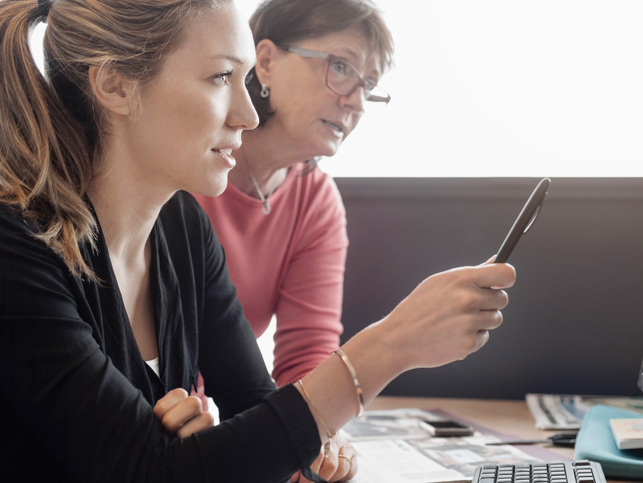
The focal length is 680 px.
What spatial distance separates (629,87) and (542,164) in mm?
272

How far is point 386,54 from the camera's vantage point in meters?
1.41

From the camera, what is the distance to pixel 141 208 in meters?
0.94

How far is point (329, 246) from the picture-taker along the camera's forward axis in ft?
4.83

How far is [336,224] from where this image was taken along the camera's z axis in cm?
150

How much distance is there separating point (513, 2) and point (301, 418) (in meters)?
1.28

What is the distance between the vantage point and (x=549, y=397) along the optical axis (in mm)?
1411

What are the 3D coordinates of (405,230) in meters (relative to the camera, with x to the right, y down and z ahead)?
(0.20, -0.03, 1.59)

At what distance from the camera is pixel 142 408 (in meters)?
0.75

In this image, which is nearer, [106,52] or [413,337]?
[413,337]

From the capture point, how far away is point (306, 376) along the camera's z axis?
76 cm

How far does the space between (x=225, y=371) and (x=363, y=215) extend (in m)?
0.67

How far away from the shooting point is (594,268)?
148 centimetres

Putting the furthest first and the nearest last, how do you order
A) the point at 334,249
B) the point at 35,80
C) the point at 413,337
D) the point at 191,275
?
the point at 334,249 > the point at 191,275 > the point at 35,80 > the point at 413,337

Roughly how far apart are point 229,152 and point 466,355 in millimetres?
437

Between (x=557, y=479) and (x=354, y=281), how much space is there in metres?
0.92

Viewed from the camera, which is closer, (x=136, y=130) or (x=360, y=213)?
(x=136, y=130)

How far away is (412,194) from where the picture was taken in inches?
61.7

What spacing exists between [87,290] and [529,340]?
1037mm

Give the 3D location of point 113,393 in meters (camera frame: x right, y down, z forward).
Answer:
(-0.22, 0.16, 0.73)

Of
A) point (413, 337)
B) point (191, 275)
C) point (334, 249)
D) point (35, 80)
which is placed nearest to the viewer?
point (413, 337)

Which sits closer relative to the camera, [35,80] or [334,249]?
[35,80]

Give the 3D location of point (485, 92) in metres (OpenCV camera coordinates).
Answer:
(0.41, -0.37, 1.65)
